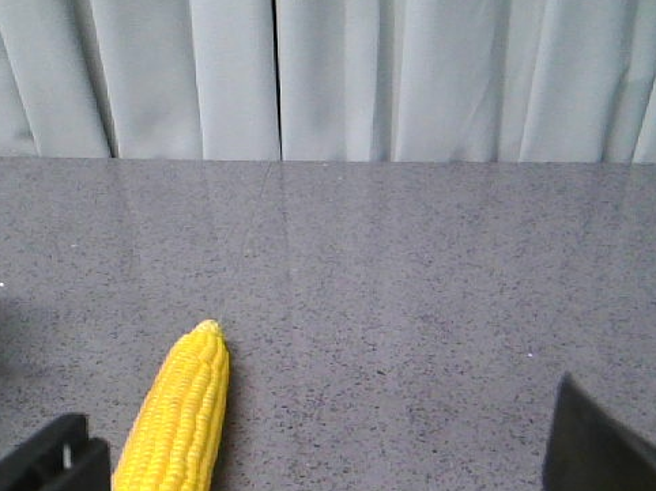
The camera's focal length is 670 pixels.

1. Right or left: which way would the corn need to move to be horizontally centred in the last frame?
Right.
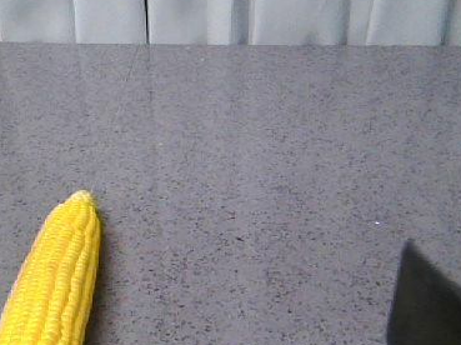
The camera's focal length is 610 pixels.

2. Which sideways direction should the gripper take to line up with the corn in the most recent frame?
Left.
